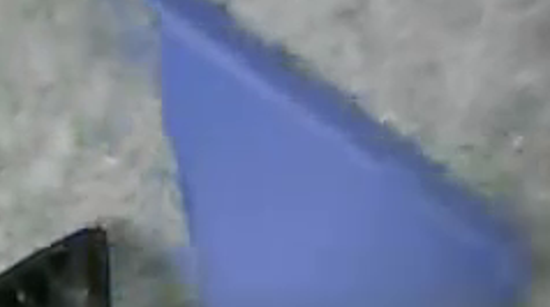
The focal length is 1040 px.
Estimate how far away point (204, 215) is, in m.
0.12
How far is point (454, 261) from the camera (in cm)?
12.2
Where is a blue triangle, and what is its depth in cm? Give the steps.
Position in the image: (343, 255)
Edge pixels: (189, 235), (452, 181)
Span in pixels = sqrt((452 - 189)^2 + (235 - 181)^2) = 268 px
Physical span ≈ 3.1 cm
Depth = focal length * physical span / span in pixels = 1040 * 3.1 / 268 = 12.0 cm
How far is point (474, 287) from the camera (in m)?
0.12
